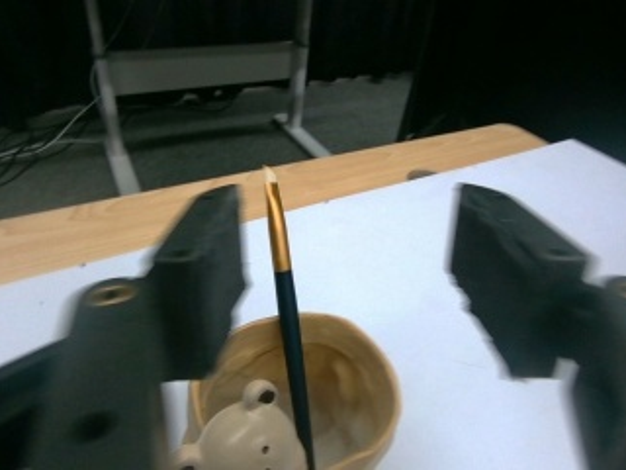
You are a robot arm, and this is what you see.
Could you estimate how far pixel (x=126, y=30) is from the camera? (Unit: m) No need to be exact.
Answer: approximately 1.68 meters
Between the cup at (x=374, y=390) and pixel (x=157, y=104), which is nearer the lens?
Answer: the cup at (x=374, y=390)
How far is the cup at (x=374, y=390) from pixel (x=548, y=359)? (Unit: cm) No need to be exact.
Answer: approximately 10 centimeters
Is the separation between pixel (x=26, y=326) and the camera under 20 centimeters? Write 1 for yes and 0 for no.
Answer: 0
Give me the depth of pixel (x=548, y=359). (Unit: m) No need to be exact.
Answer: approximately 0.08 meters
